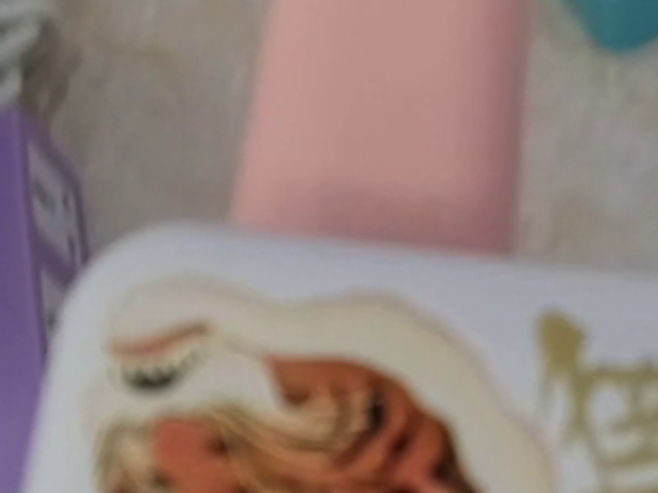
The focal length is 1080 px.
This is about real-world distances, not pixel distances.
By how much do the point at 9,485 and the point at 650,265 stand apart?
0.189 m

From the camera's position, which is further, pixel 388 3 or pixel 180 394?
pixel 388 3

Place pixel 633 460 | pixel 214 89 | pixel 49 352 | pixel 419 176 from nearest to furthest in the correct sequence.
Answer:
pixel 633 460 → pixel 419 176 → pixel 49 352 → pixel 214 89

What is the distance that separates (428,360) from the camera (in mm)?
69

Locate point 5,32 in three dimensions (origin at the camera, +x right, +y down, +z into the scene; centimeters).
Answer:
(-12.0, -7.9, 38.9)

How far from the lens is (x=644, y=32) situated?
33.9 centimetres

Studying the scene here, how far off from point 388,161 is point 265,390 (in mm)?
30

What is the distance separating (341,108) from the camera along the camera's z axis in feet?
0.307

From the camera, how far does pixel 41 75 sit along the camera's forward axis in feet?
1.350

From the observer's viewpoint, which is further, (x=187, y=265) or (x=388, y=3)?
(x=388, y=3)

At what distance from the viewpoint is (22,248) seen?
1.009ft

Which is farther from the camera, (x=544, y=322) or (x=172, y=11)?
(x=172, y=11)

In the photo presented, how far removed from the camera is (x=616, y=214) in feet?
1.042

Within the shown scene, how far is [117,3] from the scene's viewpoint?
16.53 inches

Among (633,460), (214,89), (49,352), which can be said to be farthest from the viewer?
(214,89)

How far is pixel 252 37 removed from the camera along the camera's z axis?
390mm

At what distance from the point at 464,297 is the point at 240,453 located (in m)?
0.018

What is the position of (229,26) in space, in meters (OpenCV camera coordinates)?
(-0.037, -0.082, 0.397)

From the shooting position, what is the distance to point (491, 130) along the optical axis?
0.096 m

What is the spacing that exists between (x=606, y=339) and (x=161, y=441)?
2.9cm

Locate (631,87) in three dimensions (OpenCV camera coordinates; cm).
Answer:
(9.7, -5.1, 33.8)

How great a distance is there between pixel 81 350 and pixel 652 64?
0.304 m
